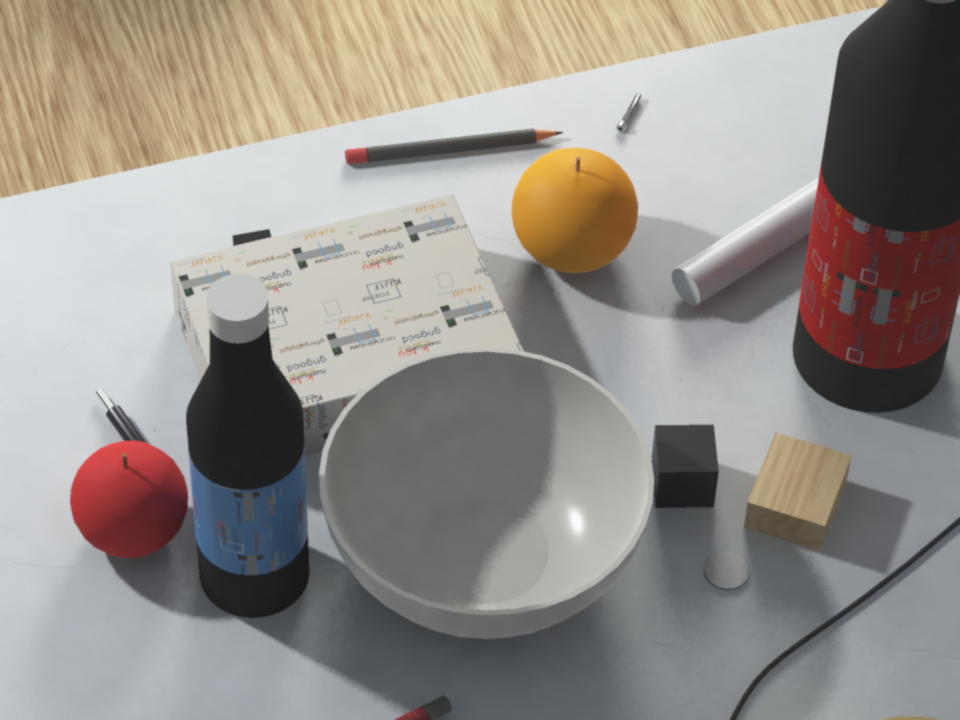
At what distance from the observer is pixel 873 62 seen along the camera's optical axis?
156.5 centimetres

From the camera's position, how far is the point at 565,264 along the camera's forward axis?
1.774 meters

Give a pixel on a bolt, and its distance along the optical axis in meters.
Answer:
(626, 117), 1.881 meters

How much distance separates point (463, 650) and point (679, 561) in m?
0.133

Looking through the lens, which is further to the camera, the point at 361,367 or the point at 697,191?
the point at 697,191

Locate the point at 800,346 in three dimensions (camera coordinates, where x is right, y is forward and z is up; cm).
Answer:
(18.3, 174.7, 0.8)

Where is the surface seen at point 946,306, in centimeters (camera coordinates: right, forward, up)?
(25.8, 169.1, 3.0)

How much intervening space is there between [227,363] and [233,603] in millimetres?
187

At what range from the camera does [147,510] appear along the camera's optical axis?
1.629 m

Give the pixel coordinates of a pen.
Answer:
[447, 145]

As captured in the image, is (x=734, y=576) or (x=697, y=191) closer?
(x=734, y=576)

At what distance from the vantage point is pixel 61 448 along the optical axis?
1715 mm

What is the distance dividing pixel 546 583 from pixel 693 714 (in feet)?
0.363

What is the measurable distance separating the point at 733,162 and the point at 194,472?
458mm

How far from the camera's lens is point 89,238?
1815 mm

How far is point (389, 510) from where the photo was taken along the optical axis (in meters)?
1.677

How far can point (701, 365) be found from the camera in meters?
1.763

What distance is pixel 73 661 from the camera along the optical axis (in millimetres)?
1625
